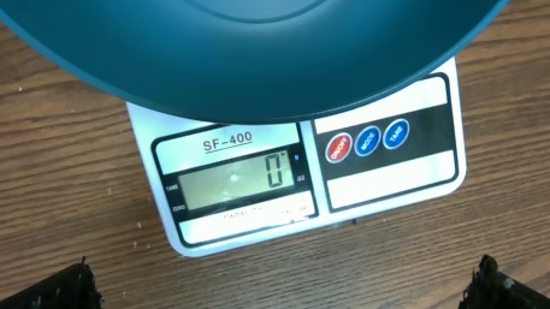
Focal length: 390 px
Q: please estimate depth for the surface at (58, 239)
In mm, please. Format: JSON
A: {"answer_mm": 204}
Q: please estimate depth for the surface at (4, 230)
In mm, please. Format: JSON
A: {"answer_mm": 202}
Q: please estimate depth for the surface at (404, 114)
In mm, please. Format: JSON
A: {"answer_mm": 185}
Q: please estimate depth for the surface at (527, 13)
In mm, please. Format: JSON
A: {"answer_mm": 201}
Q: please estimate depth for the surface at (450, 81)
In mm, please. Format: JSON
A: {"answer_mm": 182}
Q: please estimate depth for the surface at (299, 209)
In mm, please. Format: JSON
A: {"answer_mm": 192}
